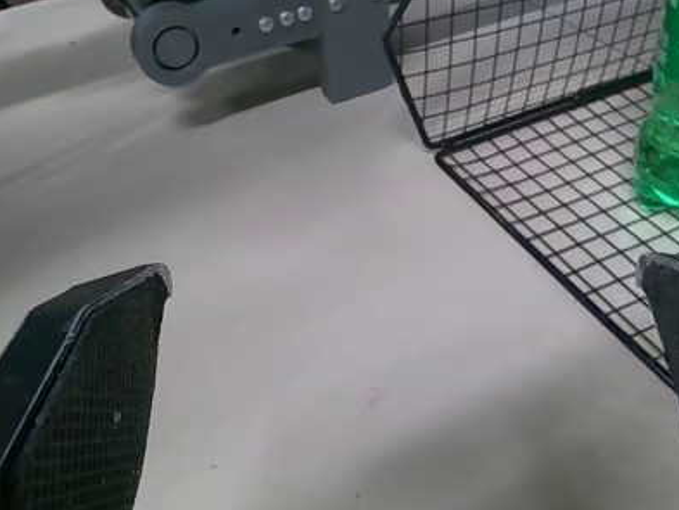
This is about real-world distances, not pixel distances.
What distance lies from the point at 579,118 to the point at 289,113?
157 mm

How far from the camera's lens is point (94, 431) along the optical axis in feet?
0.241

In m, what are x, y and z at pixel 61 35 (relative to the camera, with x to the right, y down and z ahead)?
(-0.203, -0.161, 0.496)

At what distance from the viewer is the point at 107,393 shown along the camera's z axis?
7.8 cm

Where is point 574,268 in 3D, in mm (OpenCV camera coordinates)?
(96, 6, 277)

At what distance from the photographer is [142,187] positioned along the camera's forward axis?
1.121 ft

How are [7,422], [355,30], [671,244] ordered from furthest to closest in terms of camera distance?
[355,30] > [671,244] > [7,422]

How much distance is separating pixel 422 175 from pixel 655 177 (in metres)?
0.104

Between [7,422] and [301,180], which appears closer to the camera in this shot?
[7,422]

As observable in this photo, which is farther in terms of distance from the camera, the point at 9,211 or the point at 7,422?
the point at 9,211

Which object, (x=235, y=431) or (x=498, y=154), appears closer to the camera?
(x=235, y=431)

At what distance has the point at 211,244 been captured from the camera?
11.96 inches

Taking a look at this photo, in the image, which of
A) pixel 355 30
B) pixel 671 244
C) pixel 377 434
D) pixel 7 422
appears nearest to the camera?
pixel 7 422

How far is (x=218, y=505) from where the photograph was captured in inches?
8.31

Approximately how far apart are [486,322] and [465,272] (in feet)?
0.092

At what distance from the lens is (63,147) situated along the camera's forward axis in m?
0.376

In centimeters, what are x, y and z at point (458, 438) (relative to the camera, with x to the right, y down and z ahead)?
(3.9, 6.0, 22.3)

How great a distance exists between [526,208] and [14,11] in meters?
0.455

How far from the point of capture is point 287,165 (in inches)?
13.57

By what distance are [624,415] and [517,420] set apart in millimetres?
35

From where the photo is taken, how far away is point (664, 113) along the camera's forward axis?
26.8 cm

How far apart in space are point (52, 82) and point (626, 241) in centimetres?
35.8

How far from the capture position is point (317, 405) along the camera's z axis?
0.237 meters
